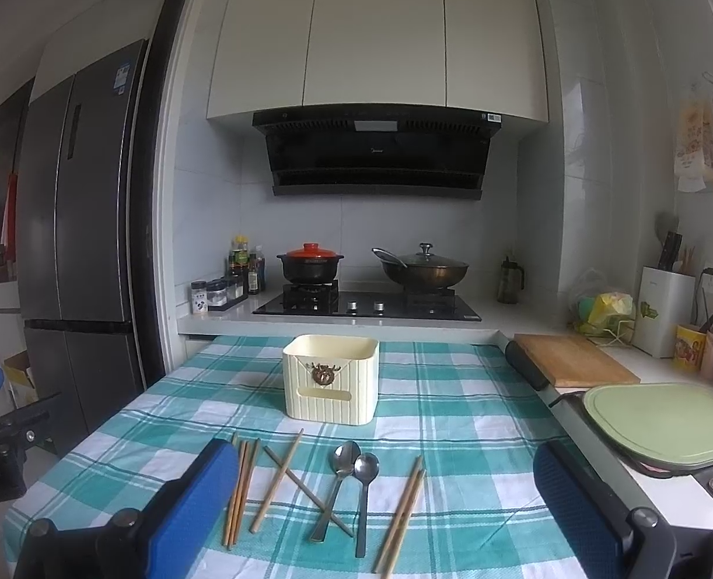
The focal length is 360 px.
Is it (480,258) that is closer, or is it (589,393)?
(589,393)

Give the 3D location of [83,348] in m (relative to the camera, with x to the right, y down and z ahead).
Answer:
(-1.095, 0.191, 1.111)

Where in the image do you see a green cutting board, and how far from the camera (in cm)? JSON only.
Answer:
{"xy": [677, 427], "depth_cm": 37.4}

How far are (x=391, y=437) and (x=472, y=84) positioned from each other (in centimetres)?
117.7

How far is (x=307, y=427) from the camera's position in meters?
0.594

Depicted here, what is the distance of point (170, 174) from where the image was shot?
1.010 meters

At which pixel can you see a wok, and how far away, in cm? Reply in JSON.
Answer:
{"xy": [426, 273], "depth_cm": 119.1}

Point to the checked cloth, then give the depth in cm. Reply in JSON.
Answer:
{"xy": [449, 398], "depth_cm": 70.1}

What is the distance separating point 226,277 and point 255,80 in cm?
78.6

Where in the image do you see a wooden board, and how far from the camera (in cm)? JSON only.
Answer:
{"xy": [577, 360], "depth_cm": 67.7}

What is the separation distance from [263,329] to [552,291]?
963 millimetres

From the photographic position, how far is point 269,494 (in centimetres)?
40.5

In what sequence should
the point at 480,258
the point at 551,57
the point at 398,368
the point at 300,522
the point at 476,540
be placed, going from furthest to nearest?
the point at 480,258
the point at 551,57
the point at 398,368
the point at 300,522
the point at 476,540

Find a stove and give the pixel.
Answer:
[367,305]

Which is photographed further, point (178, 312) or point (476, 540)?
point (178, 312)

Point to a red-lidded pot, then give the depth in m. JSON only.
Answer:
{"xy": [309, 264], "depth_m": 1.282}

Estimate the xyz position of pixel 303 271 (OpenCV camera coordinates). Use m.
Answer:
(-0.194, -0.067, 1.295)

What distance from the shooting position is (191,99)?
1057mm

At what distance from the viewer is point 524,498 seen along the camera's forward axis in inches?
15.07

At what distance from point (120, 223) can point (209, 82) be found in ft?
2.081

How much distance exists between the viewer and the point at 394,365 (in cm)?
88.0

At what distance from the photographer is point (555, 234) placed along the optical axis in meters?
1.086

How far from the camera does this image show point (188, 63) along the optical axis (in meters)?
0.977
